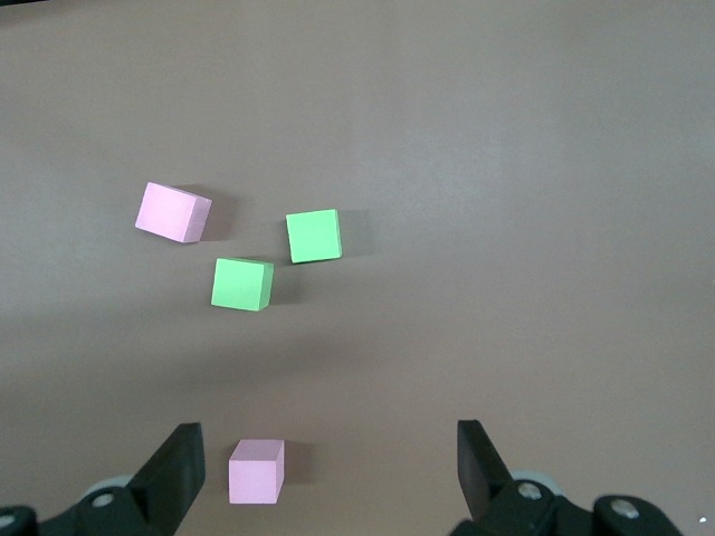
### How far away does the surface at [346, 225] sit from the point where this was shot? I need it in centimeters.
Roughly 58.9 cm from the viewpoint.

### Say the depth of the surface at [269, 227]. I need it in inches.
Around 23.3 in.

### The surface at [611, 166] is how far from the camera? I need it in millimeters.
Its depth is about 577 mm.

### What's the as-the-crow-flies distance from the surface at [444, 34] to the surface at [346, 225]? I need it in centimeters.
They're about 28.1 cm apart.

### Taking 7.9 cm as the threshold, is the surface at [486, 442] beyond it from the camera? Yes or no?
yes

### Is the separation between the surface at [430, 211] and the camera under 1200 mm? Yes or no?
yes

